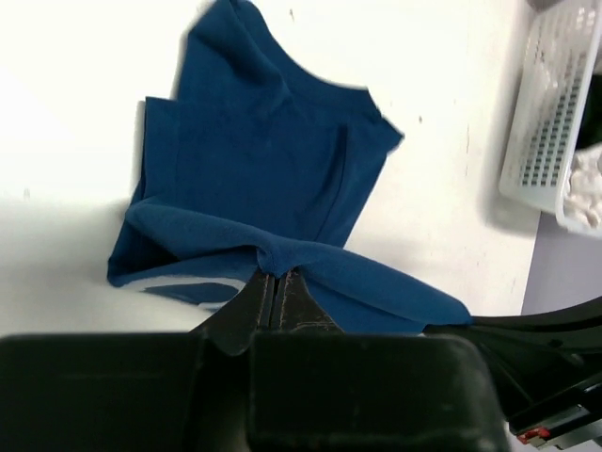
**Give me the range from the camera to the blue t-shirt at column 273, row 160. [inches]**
approximately 13.5 inches

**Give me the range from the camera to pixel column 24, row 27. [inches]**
approximately 9.0 inches

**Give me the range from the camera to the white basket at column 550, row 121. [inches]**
approximately 19.7 inches

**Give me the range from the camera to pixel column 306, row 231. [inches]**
approximately 14.6 inches

